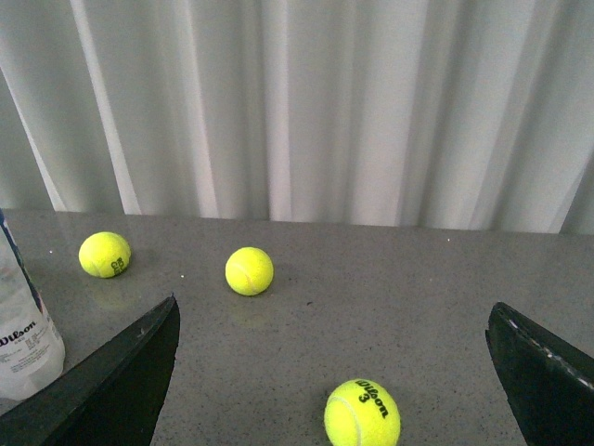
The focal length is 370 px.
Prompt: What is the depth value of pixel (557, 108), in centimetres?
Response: 60.5 cm

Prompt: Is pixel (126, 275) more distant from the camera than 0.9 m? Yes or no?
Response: no

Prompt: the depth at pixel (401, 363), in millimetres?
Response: 428 mm

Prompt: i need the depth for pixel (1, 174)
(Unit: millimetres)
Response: 724 mm

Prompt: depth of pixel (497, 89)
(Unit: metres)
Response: 0.579 m

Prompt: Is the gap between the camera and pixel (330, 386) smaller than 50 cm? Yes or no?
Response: yes

